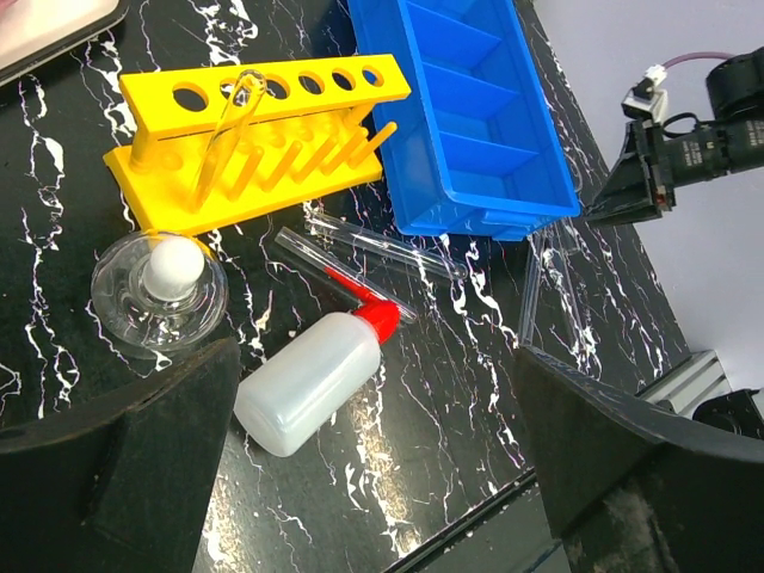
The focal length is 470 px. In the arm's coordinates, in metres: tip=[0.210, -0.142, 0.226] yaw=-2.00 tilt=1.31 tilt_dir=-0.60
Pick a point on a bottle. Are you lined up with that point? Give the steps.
Bottle: at (312, 382)
Going straight down, the gripper lands at: (212, 420)
Gap right in the picture ≈ 0.050 m
Gap up in the picture ≈ 0.023 m
Picture right, in the arm's axes = (cos(yaw), sin(yaw)) = (cos(-2.00), sin(-2.00)) = (-0.416, -0.909)
Picture up, in the arm's axes = (-sin(yaw), cos(yaw)) = (0.909, -0.416)
Move = gap right × picture right + gap up × picture up = 0.050 × (-0.416, -0.909) + 0.023 × (0.909, -0.416) = (0.000, -0.055) m
Target = tip + move = (0.210, -0.142) + (0.000, -0.055) = (0.210, -0.197) m
Length of the move = √(0.000² + (-0.055)²) = 0.055 m
Lined up (within 0.02 m)? 0.055 ≥ 0.02, so no
